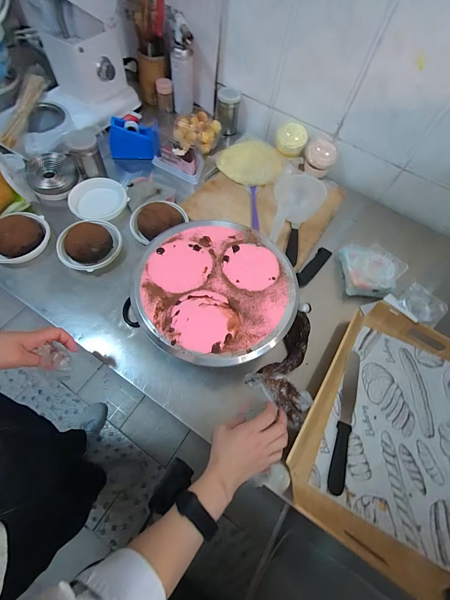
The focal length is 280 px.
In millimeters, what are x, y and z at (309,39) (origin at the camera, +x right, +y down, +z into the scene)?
(202, -625, 665)

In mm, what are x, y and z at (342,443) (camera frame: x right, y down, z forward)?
(213, 260, 501)

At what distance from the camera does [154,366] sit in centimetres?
54.5

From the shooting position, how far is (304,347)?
0.566 m

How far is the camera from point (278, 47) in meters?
0.716

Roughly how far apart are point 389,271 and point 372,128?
0.366 metres

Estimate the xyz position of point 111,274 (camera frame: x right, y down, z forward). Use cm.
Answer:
(-25.6, -5.8, 62.5)

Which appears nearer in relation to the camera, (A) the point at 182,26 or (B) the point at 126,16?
(A) the point at 182,26

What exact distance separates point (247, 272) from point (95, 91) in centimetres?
75.6

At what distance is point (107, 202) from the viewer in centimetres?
73.2

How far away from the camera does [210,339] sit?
443 millimetres

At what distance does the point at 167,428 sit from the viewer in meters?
1.159

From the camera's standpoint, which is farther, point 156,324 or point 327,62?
point 327,62

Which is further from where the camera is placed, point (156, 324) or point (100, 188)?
point (100, 188)

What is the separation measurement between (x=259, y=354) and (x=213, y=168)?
23.16 inches

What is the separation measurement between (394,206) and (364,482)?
2.394ft

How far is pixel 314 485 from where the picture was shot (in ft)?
1.541

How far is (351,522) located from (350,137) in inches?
33.80

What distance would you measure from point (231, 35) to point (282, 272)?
0.688m

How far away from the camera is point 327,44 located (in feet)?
2.104

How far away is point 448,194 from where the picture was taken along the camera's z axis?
2.359 ft

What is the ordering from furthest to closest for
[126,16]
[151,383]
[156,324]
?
[126,16]
[151,383]
[156,324]

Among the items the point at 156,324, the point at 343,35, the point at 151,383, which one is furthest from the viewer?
the point at 343,35
